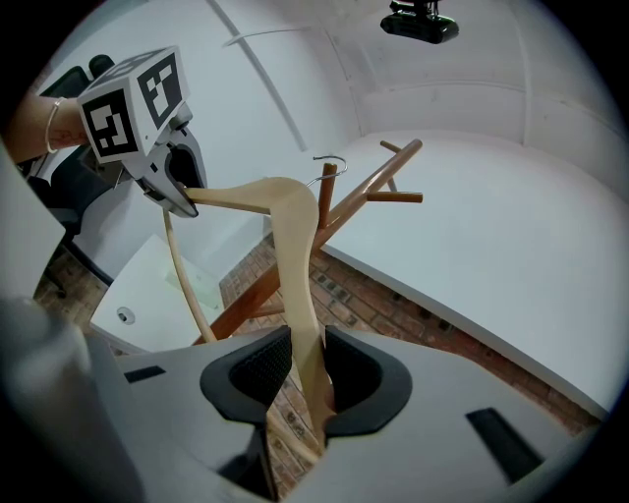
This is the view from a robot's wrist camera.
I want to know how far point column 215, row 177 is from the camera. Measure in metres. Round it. 0.88 metres
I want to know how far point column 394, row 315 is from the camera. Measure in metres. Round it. 0.45 metres
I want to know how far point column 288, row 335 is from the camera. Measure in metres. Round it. 0.10 metres
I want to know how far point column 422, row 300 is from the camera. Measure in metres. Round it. 0.36 metres
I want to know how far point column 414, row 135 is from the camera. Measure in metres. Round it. 0.99 metres
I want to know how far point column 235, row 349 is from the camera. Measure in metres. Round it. 0.07 metres
